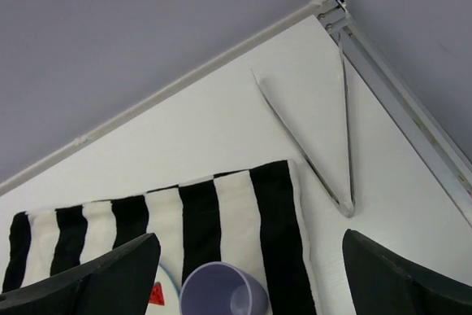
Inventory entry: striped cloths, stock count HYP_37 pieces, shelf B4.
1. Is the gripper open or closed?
The gripper is open, with a wide gap between its two dark fingers.
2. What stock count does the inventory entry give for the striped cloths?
HYP_37 pieces
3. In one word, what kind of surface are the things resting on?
Table
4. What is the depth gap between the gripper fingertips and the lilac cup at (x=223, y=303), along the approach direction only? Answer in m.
0.072 meters.
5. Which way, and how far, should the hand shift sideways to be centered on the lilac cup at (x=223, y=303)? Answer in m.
Left 0.041 meters.
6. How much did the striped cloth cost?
The photo can't show what the striped cloth cost.
